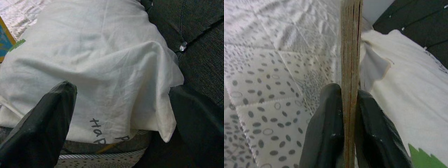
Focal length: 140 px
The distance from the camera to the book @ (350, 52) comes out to 7.4 centimetres.
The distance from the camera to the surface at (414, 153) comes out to 18.4 centimetres.
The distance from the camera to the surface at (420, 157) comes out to 18.0 centimetres.
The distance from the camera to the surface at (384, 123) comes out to 6.2 centimetres.
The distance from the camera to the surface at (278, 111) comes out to 19.1 centimetres.
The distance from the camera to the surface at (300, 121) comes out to 20.3 centimetres.
